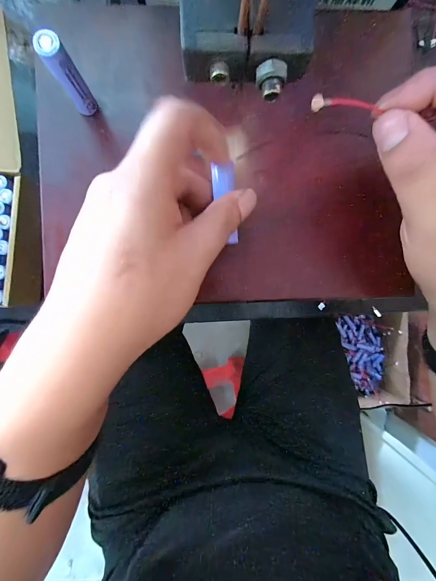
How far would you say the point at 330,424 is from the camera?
440 millimetres

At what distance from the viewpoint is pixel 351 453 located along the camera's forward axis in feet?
1.370

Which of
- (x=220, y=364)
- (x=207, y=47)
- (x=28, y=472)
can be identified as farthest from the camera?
(x=220, y=364)

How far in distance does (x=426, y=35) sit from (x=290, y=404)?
535 mm

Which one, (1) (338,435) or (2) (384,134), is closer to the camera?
(2) (384,134)

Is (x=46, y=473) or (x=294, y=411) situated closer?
(x=46, y=473)

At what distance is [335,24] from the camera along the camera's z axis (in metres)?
0.243

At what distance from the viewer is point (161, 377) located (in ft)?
1.485

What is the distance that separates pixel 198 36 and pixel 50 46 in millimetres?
91

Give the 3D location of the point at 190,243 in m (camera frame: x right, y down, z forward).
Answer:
(-0.014, -0.024, 0.137)

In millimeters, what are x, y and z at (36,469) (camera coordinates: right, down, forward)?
(-93, 92, 139)

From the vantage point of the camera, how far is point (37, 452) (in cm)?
13.8

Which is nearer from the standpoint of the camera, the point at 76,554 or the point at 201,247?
the point at 201,247

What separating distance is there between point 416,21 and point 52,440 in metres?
0.553

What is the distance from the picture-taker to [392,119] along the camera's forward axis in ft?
0.414

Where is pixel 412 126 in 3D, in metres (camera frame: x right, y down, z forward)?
(0.088, -0.074, 0.122)

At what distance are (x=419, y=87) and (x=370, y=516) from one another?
1.609 ft

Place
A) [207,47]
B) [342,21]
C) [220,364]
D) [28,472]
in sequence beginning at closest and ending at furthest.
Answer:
[207,47] < [28,472] < [342,21] < [220,364]

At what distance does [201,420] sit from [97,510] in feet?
0.589

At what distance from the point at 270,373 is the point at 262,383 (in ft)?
0.078

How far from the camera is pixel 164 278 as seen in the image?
127mm

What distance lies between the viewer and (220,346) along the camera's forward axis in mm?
974

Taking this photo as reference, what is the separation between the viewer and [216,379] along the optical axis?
89.4 centimetres
